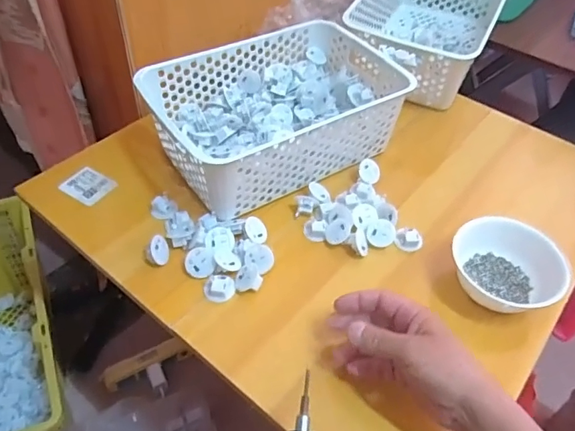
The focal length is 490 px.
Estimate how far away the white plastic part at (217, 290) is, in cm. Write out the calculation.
Edges: (203, 288), (235, 288)
Physical size ~ 3.4 cm
Size in the image = 235 - 203 = 32 px
Depth = focal length * physical size / size in the image = 490 * 3.4 / 32 = 52.1 cm
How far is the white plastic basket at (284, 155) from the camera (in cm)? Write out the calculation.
Edges: (178, 172), (407, 70)
Physical size ~ 33.1 cm
Size in the image = sqrt((407 - 178)**2 + (172 - 70)**2) = 251 px
Depth = focal length * physical size / size in the image = 490 * 33.1 / 251 = 64.6 cm
